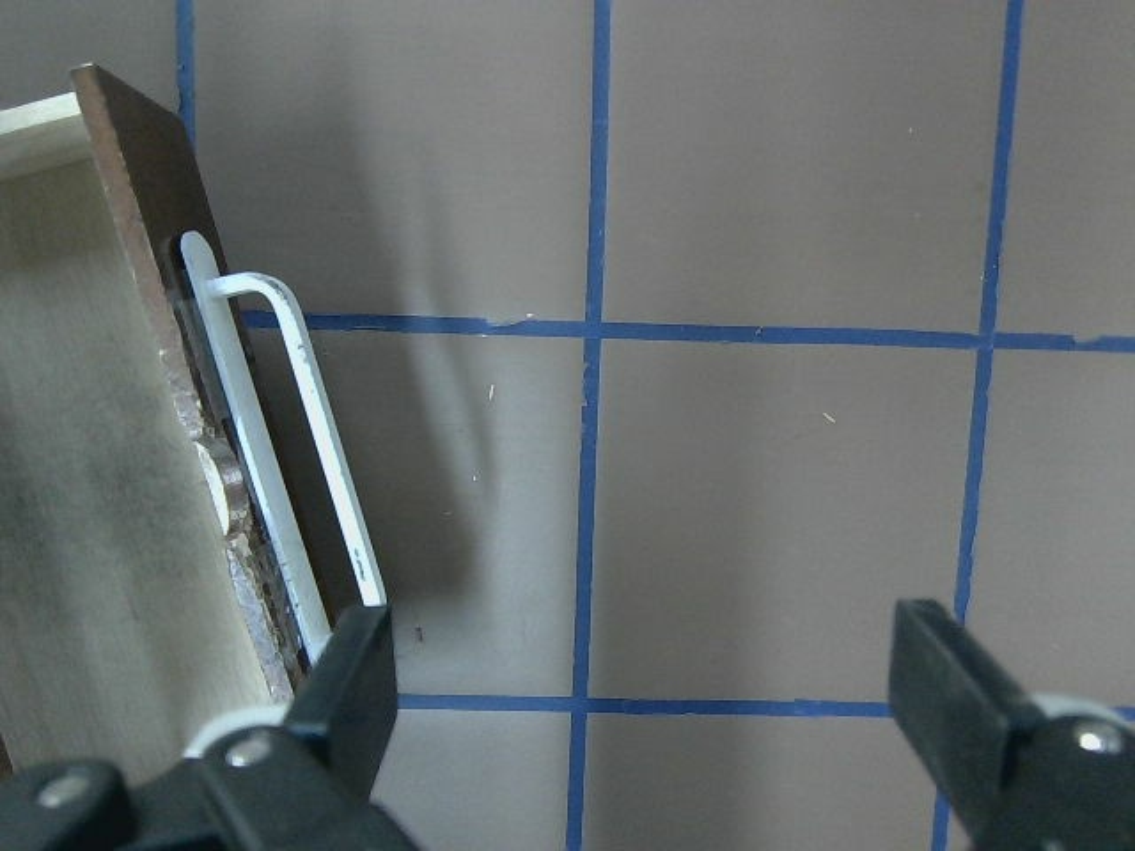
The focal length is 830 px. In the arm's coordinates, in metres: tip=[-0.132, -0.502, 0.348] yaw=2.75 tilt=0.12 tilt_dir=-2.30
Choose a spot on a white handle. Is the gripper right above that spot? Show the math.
White handle: at (215, 291)
Spot straight below the gripper: (592, 435)
Gap right in the picture ≈ -0.154 m
Gap up in the picture ≈ 0.077 m
Picture right, in the arm's axes = (cos(yaw), sin(yaw)) = (cos(2.75), sin(2.75)) = (-0.924, 0.382)
Picture up, in the arm's axes = (-sin(yaw), cos(yaw)) = (-0.382, -0.924)
Move = gap right · picture right + gap up · picture up = -0.154 · (-0.924, 0.382) + 0.077 · (-0.382, -0.924) = (0.113, -0.130) m
Target = tip + move = (-0.132, -0.502) + (0.113, -0.130) = (-0.019, -0.632) m
Length of the move = √(0.113² + (-0.130)²) = 0.172 m
Lined up (within 0.02 m)? 0.172 ≥ 0.02, so no
